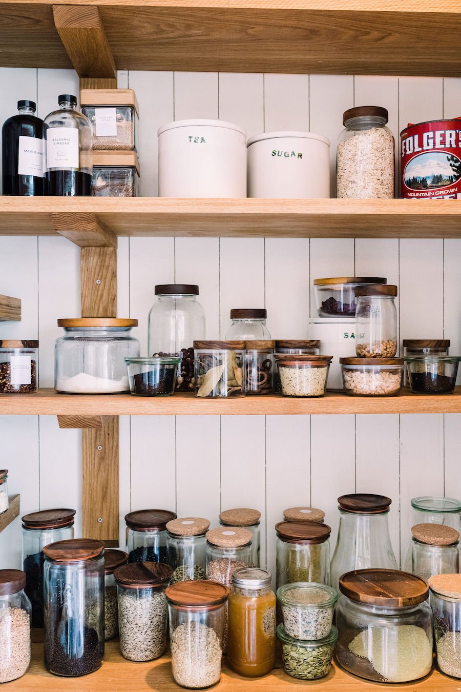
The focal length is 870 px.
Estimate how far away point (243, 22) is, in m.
1.661
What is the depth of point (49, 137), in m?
1.633
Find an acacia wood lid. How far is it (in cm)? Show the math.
Pixel: (384, 587)
Endpoints: (339, 583), (428, 591)
Size in pixels = √((428 − 339)² + (591 − 583)²) = 89 px
Actual size ≈ 16.4 cm
Depth = focal length × actual size / size in pixels = 870 × 16.4 / 89 = 160.3 cm
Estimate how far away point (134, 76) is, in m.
1.871
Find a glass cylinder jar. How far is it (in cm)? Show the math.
Pixel: (74, 606)
Endpoints: (72, 676), (74, 538)
Size in pixels = √((74 − 72)² + (676 − 538)²) = 138 px
Actual size ≈ 25.2 cm
Depth = focal length × actual size / size in pixels = 870 × 25.2 / 138 = 158.9 cm
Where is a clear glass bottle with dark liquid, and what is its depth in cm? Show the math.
Pixel: (67, 150)
Endpoints: (66, 94), (69, 197)
Size in pixels = √((69 − 66)² + (197 − 94)²) = 103 px
Actual size ≈ 19.1 cm
Depth = focal length × actual size / size in pixels = 870 × 19.1 / 103 = 161.3 cm
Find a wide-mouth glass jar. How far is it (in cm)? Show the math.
Pixel: (33, 551)
Endpoints: (32, 625), (49, 510)
Size in pixels = √((49 − 32)² + (625 − 510)²) = 116 px
Actual size ≈ 23.3 cm
Depth = focal length × actual size / size in pixels = 870 × 23.3 / 116 = 174.8 cm
